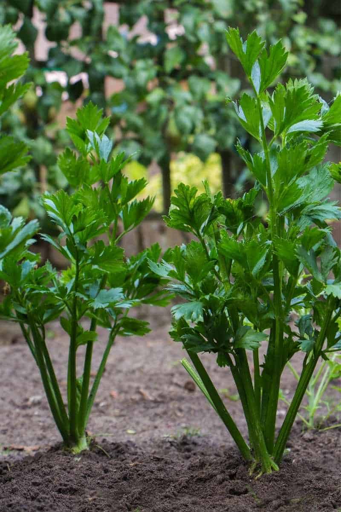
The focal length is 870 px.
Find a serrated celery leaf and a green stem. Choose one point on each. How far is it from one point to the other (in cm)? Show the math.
Serrated celery leaf: pixel (271, 64), depth ≈ 96.3 cm
Green stem: pixel (278, 305), depth ≈ 99.4 cm
Offset across the image ≈ 27.1 cm
Depth offset = 99.4 - 96.3 = 3.1 cm
Distance = √(offset across the image² + depth offset²) = √(27.1² + 3.1²) = 27.3 cm
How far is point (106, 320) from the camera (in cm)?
113.1
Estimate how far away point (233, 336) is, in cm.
100.0
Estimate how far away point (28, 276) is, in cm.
105.9
